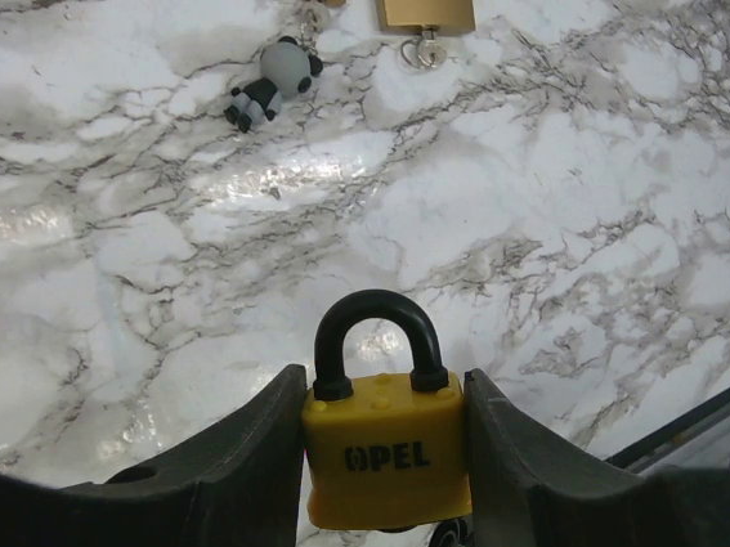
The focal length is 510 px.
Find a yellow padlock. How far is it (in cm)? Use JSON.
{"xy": [383, 434], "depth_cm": 12.6}
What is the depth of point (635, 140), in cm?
43.4
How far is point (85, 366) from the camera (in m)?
0.249
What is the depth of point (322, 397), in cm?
13.1
